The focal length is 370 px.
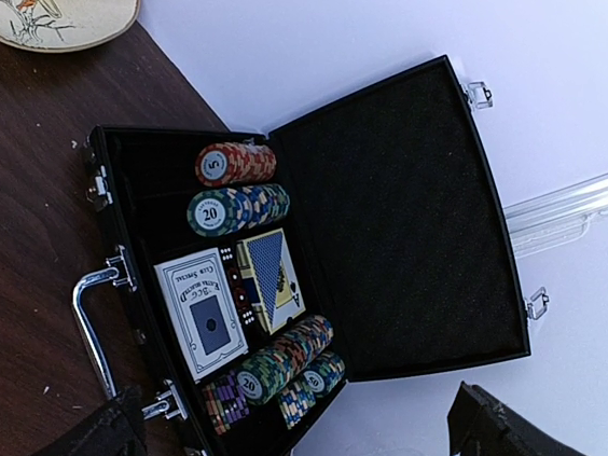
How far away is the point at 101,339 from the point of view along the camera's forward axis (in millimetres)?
212

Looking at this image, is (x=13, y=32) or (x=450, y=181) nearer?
(x=13, y=32)

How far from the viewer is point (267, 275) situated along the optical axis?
0.34m

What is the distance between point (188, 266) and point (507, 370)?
329mm

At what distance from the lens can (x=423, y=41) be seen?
11.77 inches

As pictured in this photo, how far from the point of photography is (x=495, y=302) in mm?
318

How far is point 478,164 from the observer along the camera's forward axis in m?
0.30

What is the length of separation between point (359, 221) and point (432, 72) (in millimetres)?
164

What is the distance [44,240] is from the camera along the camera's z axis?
196mm

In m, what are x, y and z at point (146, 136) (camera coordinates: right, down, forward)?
(-0.120, -0.070, 0.256)

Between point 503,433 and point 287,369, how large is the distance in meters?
0.25

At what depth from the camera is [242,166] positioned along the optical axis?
12.86 inches

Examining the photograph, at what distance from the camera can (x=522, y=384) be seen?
304 mm

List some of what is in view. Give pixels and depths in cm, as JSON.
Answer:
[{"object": "open black case", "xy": [398, 211], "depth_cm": 34.9}]

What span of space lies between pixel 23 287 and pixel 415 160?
333mm

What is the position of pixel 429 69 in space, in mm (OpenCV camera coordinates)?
(116, -145, 302)

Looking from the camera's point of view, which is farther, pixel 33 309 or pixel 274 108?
pixel 274 108

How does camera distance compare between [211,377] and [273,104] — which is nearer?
[211,377]
